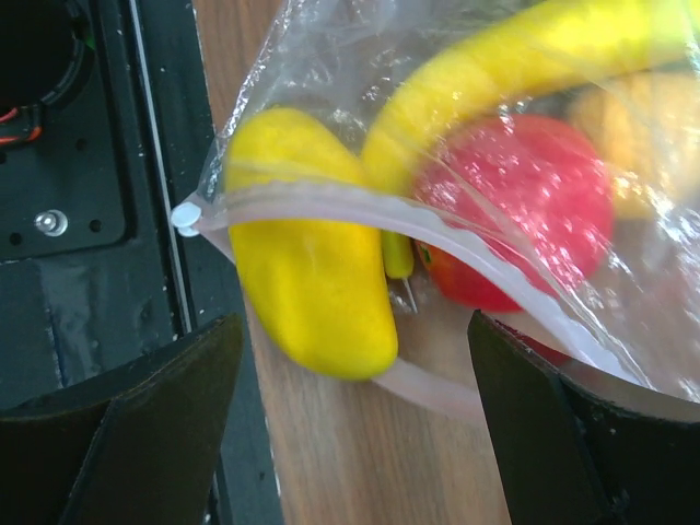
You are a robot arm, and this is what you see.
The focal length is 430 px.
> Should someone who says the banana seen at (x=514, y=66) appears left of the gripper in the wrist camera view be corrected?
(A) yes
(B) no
A
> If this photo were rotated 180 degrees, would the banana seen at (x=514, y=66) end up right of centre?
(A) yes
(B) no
B
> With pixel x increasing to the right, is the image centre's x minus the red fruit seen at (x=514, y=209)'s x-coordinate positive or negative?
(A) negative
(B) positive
A
